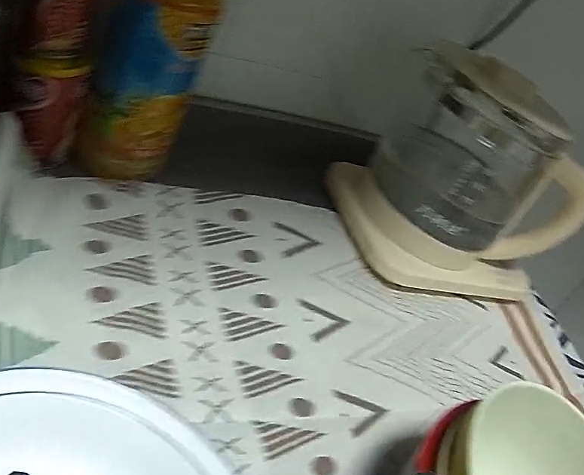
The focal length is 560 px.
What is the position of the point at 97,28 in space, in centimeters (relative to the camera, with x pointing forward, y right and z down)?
(39.2, -14.1, -16.5)

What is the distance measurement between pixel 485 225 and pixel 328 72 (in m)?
0.217

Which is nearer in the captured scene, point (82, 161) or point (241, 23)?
point (82, 161)

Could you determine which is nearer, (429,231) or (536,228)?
(429,231)

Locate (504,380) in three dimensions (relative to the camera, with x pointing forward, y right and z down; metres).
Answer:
(0.480, 0.198, 0.123)

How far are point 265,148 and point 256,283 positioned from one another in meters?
0.177

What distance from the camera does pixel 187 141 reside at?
0.513 m

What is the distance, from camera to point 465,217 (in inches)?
18.91

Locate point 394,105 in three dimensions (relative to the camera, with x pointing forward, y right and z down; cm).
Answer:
(61.8, 11.6, -15.1)

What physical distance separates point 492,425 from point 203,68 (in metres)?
0.393

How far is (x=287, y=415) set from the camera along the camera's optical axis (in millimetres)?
349

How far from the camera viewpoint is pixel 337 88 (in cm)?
58.0

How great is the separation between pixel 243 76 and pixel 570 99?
0.462 m

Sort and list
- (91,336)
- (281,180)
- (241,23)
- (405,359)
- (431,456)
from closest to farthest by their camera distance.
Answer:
(431,456), (91,336), (405,359), (241,23), (281,180)

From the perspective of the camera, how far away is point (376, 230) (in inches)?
20.36

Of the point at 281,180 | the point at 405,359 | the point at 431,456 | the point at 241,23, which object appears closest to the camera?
the point at 431,456

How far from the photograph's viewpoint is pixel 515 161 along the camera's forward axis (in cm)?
45.2

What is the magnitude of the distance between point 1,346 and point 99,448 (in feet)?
0.320

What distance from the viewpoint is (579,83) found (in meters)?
0.681

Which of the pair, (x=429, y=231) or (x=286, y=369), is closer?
(x=286, y=369)

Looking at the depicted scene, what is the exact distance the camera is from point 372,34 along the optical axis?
54.4cm

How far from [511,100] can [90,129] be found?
1.101 feet

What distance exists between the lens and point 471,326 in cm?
51.7
